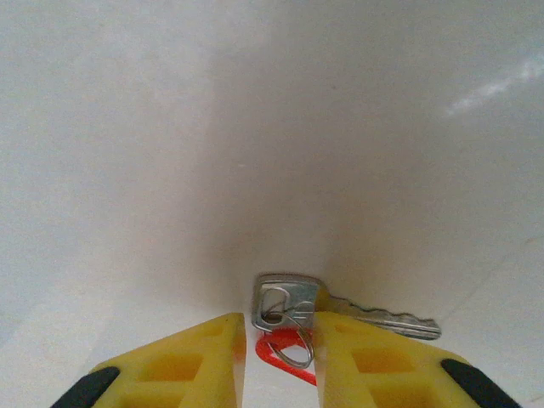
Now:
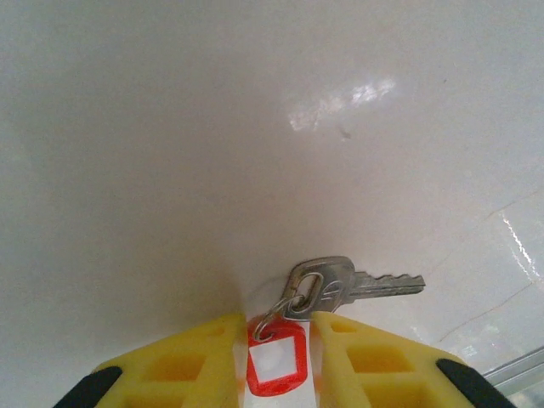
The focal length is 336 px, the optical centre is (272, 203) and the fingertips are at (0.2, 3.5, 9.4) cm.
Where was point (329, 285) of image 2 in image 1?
[299, 304]
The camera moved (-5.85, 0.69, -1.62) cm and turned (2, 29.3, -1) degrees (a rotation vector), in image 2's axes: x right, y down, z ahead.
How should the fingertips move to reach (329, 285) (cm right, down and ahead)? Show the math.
Match in image 1: (299, 304)
Lens distortion: small
With the camera's turn undone = (299, 304) rotated by (-2, -29.3, 1) degrees = (114, 327)
Parallax in x = 114 - 329 = -215 px
Pixels from centre = 114 - 272 = -158 px
Depth = (focal length * move right - pixels from centre * move ahead) / parallax = (336 * (-5.85) - (-158) * (-1.62)) / (-215) = (-1965.6 - 255.96) / (-215) = -2221.56 / (-215) = 10.3 cm
Right of the camera = (x - centre x) * depth / focal length = (329 - 272) * 10.3 / 336 = 1.7 cm
Down from the camera = (y - centre y) * depth / focal length = (285 - 203) * 10.3 / 336 = 2.5 cm
From the fingertips = (right, down, depth) - fingertips = (1.7, 2.5, 10.3) - (0.2, 3.5, 9.4) = (1.5, -1.0, 0.9) cm
Is that point where the fingertips would close? maybe
